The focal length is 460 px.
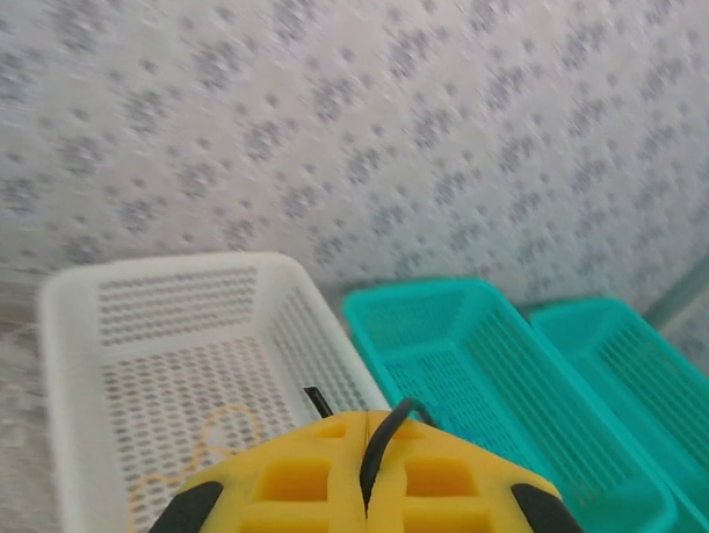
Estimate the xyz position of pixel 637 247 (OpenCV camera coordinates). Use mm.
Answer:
(434, -29, 687)

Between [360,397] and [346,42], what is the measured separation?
344 mm

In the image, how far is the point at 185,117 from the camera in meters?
0.46

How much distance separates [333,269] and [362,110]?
22.5 cm

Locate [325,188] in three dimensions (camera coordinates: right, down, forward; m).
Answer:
(-0.034, -0.091, 0.536)

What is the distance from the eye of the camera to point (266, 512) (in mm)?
58

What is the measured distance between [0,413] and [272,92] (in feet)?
1.29

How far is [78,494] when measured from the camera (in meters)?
0.30

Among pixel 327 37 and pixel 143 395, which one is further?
pixel 143 395

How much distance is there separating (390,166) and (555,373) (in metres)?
0.33

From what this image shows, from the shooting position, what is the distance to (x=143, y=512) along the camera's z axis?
389mm

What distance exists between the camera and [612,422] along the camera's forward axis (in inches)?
20.68

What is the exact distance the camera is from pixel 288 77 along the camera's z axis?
0.45 m

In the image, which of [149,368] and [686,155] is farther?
[686,155]

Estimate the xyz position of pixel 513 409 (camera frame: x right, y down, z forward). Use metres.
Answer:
(0.215, 0.193, 0.611)

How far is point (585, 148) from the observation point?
552 mm

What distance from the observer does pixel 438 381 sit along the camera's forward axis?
62.3 cm

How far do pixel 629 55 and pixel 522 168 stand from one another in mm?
159

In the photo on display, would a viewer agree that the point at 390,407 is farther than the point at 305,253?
No

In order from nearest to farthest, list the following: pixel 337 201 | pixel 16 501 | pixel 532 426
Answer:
pixel 16 501 → pixel 337 201 → pixel 532 426

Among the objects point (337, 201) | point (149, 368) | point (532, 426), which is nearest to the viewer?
point (149, 368)

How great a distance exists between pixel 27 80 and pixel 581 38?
1.769ft

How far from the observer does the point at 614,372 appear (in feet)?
2.48
